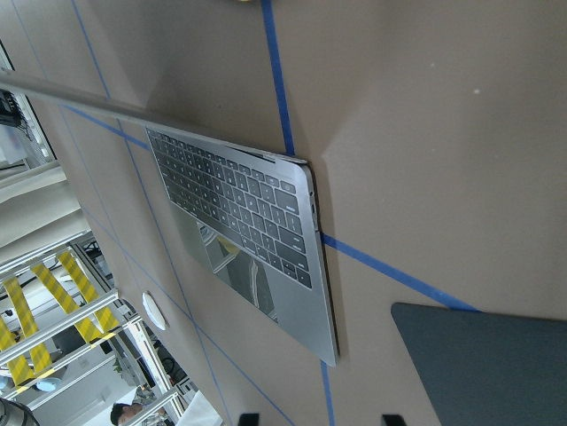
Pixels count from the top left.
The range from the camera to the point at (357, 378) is 37.9 centimetres.
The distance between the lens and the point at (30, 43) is 83.0 centimetres.
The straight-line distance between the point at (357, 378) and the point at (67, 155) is 100.4 centimetres.
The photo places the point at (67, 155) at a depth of 108.8 centimetres.
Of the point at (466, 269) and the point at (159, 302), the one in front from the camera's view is the point at (466, 269).
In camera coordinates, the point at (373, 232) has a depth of 26.7 centimetres.
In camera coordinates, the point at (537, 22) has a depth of 14.5 centimetres.
